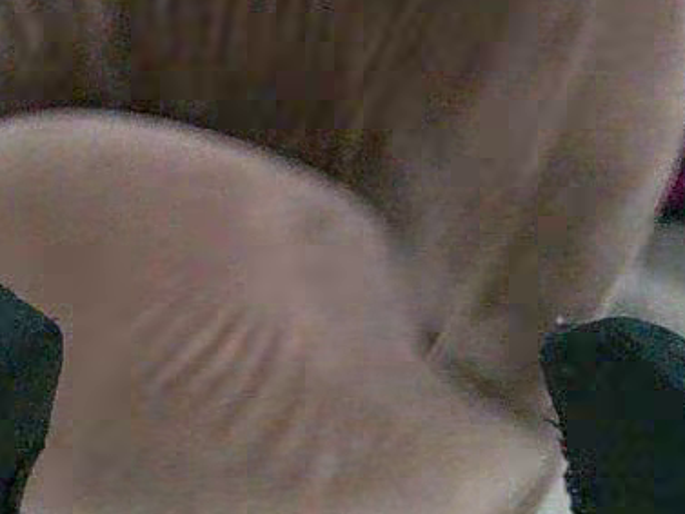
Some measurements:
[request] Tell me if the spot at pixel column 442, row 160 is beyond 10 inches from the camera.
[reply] Yes.
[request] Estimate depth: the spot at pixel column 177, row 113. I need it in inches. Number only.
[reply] 32.8
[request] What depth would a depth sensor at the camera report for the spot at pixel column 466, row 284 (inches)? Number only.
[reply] 20.8
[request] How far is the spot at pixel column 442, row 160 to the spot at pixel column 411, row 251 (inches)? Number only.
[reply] 3.2
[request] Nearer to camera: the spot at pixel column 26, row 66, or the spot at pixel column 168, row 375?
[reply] spot at pixel column 168, row 375
